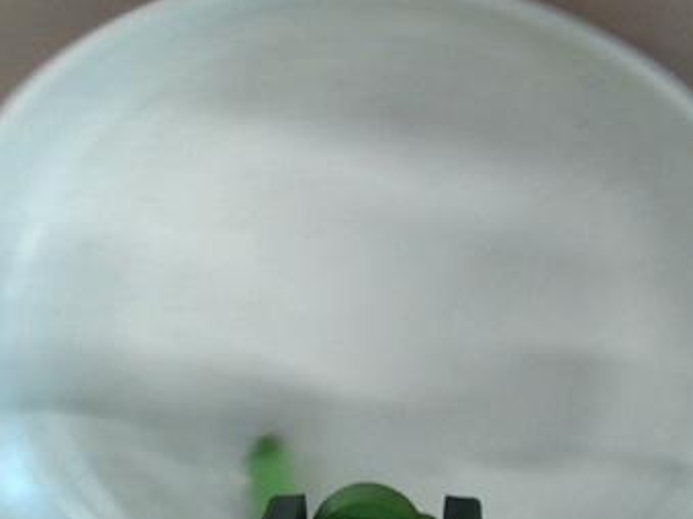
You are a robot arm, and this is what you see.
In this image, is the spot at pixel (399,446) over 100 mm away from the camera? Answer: Yes.
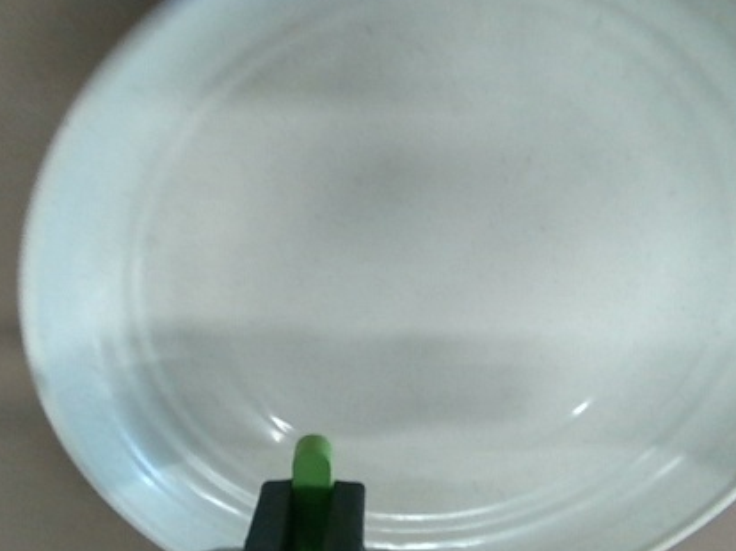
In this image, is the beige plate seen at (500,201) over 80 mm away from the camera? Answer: Yes.
